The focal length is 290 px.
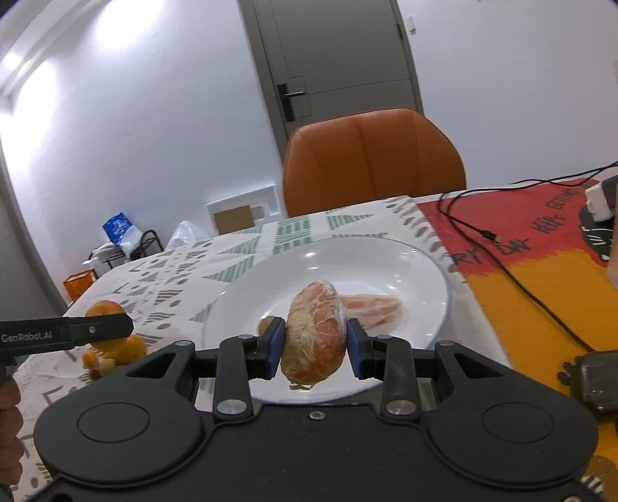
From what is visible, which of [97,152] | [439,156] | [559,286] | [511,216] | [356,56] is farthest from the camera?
[97,152]

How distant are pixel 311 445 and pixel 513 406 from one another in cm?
4.6

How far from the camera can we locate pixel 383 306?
23.1 cm

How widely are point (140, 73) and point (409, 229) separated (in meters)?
1.917

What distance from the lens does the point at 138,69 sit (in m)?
1.284

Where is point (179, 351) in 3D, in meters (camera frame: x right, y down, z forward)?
(-0.044, 0.030, 0.080)

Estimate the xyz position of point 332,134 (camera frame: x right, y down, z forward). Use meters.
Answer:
(0.038, -0.313, 0.708)

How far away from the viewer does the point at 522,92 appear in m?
0.604

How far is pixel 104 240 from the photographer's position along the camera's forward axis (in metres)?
1.814

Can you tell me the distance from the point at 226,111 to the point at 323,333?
5.563ft

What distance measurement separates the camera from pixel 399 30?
4.064 feet

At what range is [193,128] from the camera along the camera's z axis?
1508mm

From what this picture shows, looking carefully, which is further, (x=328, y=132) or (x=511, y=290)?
(x=328, y=132)

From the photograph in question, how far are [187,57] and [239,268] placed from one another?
5.398ft

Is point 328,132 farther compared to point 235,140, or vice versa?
point 235,140

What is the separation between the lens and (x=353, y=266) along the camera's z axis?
0.966 feet

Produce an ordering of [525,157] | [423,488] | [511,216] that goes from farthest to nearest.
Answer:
[525,157], [511,216], [423,488]

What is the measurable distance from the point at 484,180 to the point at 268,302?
112.7cm

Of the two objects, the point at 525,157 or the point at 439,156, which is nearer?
the point at 439,156

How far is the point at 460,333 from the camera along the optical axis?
19.7 centimetres

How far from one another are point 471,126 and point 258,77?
1148 mm

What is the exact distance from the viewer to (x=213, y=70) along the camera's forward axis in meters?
1.349

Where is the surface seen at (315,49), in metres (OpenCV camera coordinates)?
(-0.010, -1.149, 1.314)
